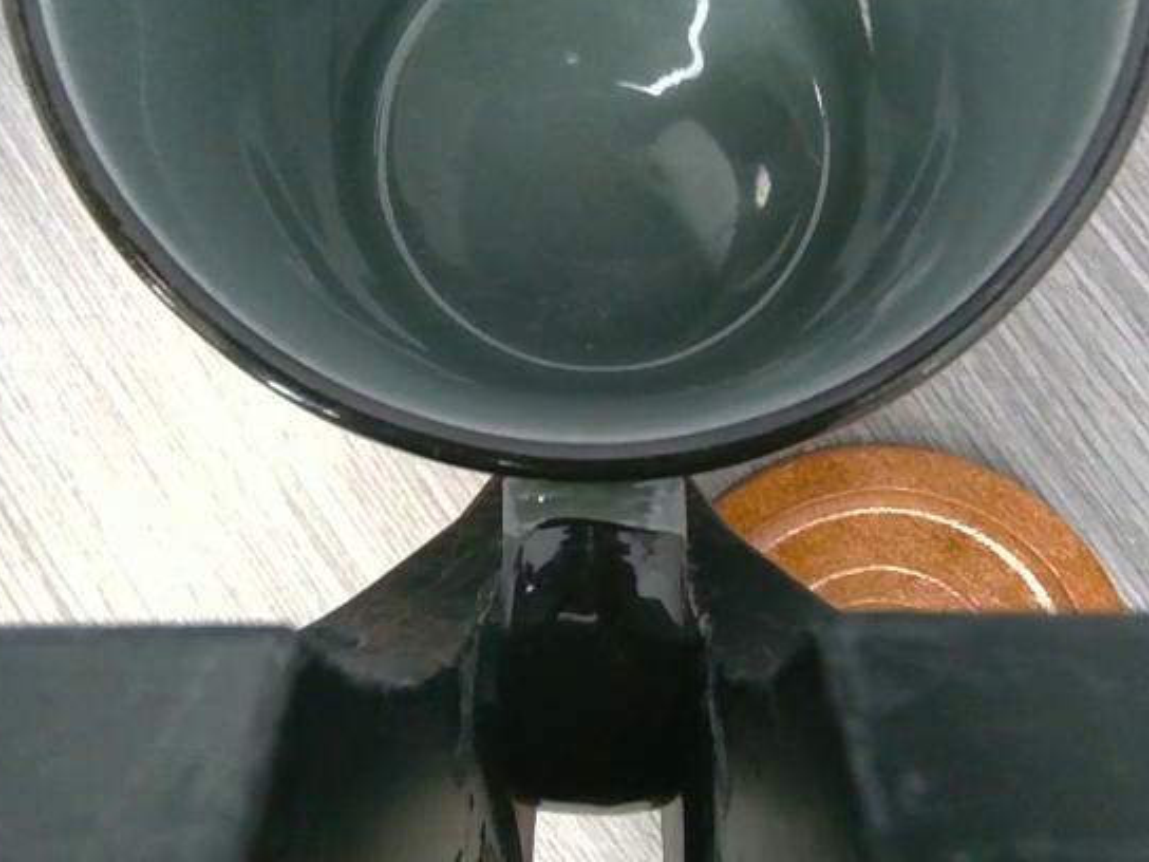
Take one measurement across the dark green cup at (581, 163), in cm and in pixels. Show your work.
Actual size ≈ 8.1 cm
Edges: (66, 163), (1116, 163)
Size in pixels = 1116 - 66 = 1050 px
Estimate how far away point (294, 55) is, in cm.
12.2
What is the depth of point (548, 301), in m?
0.148
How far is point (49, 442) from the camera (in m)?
0.231
